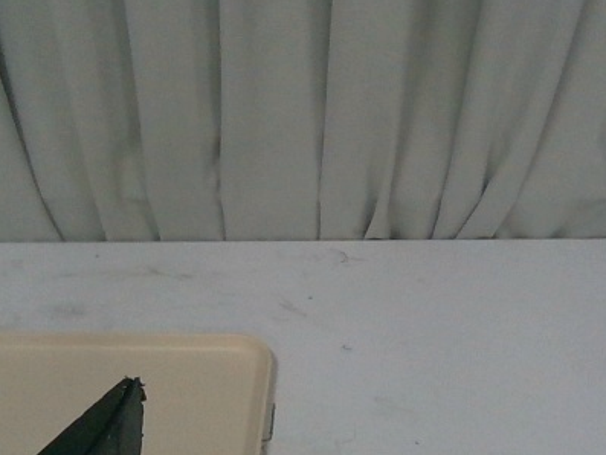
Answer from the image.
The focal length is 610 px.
How far does the camera sit from pixel [289, 202]?
60.6 centimetres
Pixel [388, 254] — depth?
62.7 centimetres
How far is it from pixel [234, 281] over to pixel [388, 254]?
16.2 centimetres
Which one is closer up, pixel [219, 362] or pixel [335, 179]?
pixel [219, 362]
Depth reading at pixel [130, 74]?
53.4 centimetres
Camera distance of pixel [234, 281]?
58.5 centimetres
